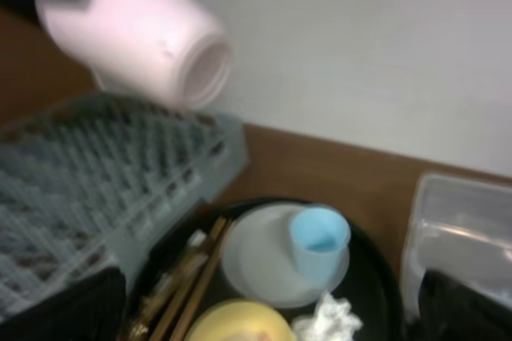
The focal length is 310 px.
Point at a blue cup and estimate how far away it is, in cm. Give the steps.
Pixel: (320, 231)
Endpoints: (302, 275), (329, 208)
Span in the image = √((329 − 302)² + (275 − 208)²) = 72 px
Actual span ≈ 9.8 cm
Depth = focal length × actual span / span in the image = 310 × 9.8 / 72 = 42.2 cm
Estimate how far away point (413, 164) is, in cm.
64.5
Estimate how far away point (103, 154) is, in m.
0.632
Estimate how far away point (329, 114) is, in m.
0.702
